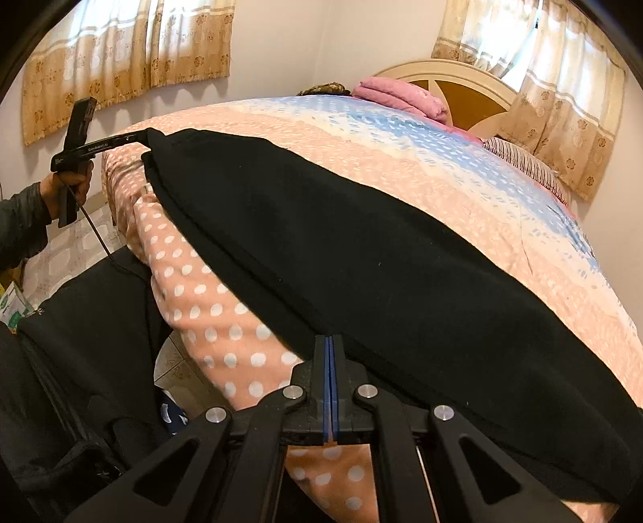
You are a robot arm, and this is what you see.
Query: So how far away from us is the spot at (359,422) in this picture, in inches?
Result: 2.6 in
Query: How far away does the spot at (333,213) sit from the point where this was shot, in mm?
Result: 203 mm
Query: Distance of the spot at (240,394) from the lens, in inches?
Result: 4.9 in
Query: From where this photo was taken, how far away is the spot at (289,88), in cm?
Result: 175.2 cm
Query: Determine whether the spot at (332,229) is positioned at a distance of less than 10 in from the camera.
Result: yep
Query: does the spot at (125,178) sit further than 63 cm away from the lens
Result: nope
